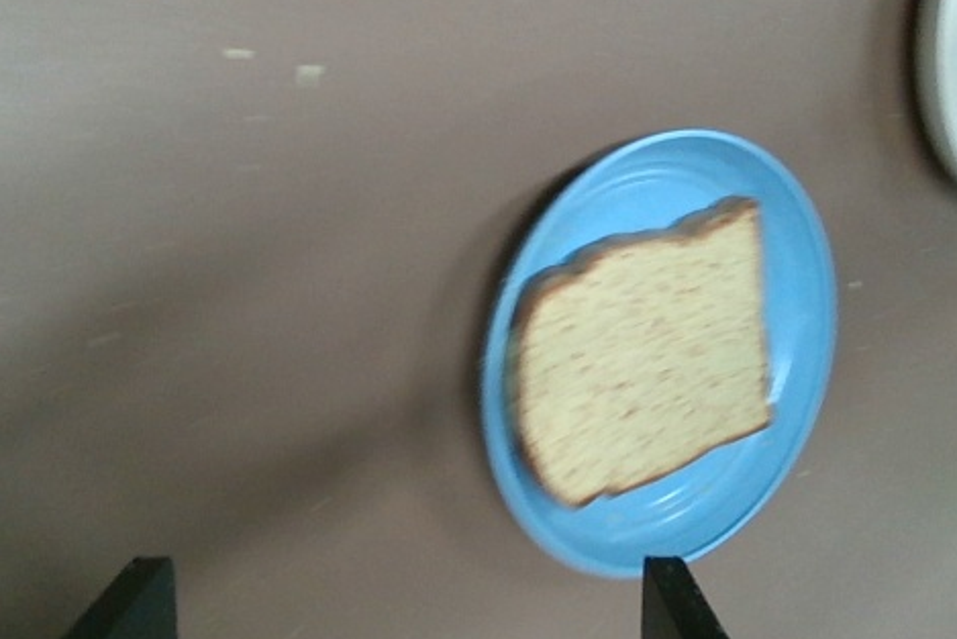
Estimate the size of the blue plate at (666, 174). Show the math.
Actual span ≈ 20.6 cm
Edge pixels: (586, 571), (731, 135)
Span in the image = √((731 − 586)² + (571 − 135)²) = 459 px
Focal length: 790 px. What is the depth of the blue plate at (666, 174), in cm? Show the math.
Distance from the camera = focal length × actual span / span in the image = 790 × 20.6 / 459 = 35.5 cm
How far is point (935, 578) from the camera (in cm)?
54.1
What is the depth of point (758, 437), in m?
0.410
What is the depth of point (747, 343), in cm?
38.3
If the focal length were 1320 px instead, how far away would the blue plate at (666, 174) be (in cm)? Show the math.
Distance from the camera = focal length × actual span / span in the image = 1320 × 20.6 / 459 = 59.2 cm
